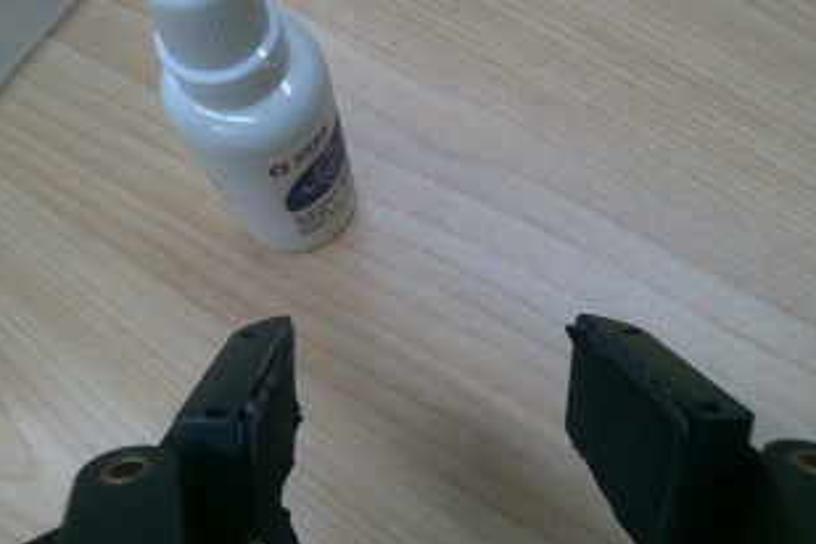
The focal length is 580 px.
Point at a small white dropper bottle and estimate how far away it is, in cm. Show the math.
Pixel: (262, 125)
Edges: (180, 136), (335, 102)
Apparent size = √((335 - 180)² + (136 - 102)²) = 159 px
Physical size ≈ 2.9 cm
Depth = focal length · physical size / apparent size = 580 · 2.9 / 159 = 10.6 cm
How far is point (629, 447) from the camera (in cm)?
7.7
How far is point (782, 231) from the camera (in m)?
0.141
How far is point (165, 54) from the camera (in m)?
0.089
